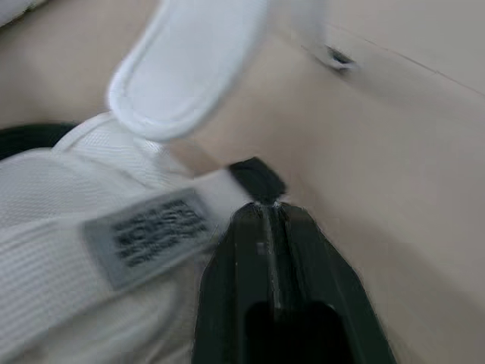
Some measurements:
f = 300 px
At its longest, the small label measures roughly 31 mm.
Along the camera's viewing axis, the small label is 69 mm out.
